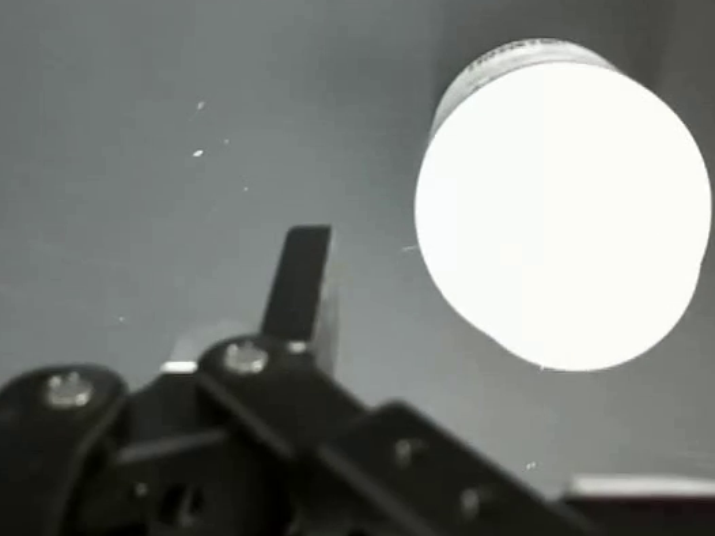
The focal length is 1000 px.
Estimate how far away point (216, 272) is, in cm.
27.4
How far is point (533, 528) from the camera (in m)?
0.08
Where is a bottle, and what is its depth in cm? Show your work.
Position in the image: (564, 214)
Endpoints: (477, 328), (643, 88)
Apparent size = √((643 - 477)² + (328 - 88)²) = 292 px
Actual size ≈ 5.2 cm
Distance = focal length × actual size / apparent size = 1000 × 5.2 / 292 = 17.8 cm
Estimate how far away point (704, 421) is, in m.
0.28
